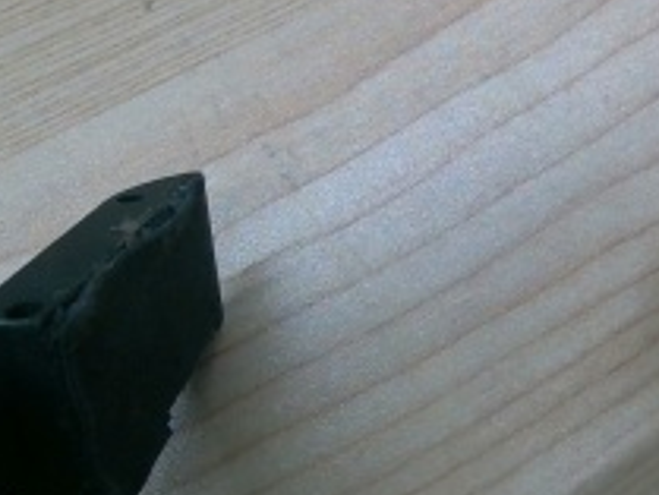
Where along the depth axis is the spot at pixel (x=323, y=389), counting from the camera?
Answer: 9.8 cm
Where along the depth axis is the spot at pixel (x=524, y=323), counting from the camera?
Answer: 9.7 cm
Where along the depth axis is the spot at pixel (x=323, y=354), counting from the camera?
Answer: 10.0 cm
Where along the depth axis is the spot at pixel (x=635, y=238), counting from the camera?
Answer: 10.0 cm
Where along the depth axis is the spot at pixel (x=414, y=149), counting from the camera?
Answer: 11.1 cm
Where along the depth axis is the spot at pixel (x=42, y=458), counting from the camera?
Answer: 6.6 cm
